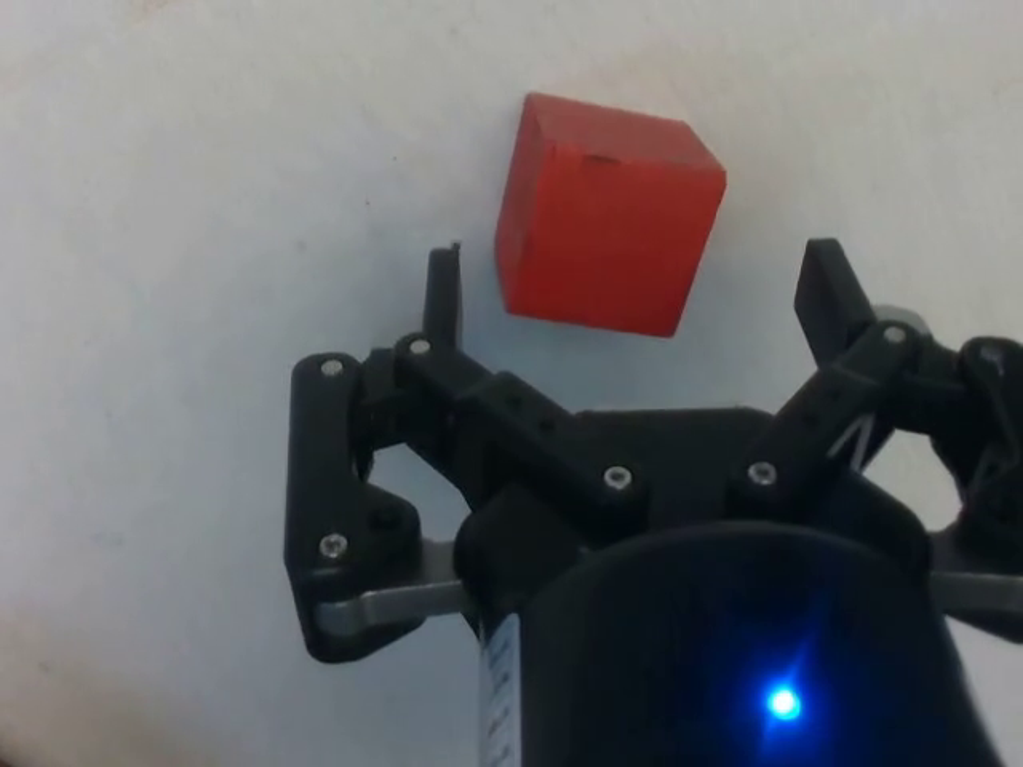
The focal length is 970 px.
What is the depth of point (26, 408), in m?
0.322
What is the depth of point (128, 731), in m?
0.405
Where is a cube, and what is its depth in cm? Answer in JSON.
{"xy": [609, 213], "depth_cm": 25.1}
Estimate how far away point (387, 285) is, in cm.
31.2
